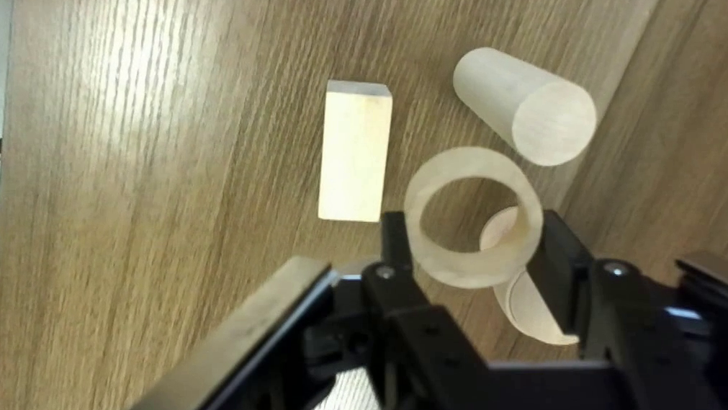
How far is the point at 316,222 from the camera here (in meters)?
0.283

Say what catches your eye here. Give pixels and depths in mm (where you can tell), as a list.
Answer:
- wooden cylinder [521,101]: 170 mm
- wooden ring [461,269]
- egg-shaped wooden knob [531,309]: 230 mm

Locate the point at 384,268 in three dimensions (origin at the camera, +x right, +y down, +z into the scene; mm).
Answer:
(5, 15, 129)

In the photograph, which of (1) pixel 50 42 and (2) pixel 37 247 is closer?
(1) pixel 50 42

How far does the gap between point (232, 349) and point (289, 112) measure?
0.179 meters

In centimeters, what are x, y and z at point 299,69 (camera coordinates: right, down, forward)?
(-3.1, -6.5, 25.2)

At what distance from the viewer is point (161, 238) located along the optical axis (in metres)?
0.283

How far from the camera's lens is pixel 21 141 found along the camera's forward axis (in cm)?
25.9

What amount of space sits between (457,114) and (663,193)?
128 millimetres

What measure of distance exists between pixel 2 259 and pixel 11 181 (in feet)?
0.151

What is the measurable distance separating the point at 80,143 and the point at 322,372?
0.670 feet

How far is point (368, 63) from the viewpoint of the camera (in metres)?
0.252

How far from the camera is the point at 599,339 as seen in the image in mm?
108

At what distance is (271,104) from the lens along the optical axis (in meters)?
0.258

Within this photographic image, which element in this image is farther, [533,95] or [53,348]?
[53,348]

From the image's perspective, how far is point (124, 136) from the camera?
26.0 centimetres

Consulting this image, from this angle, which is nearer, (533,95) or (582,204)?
(533,95)

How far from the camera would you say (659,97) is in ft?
0.876
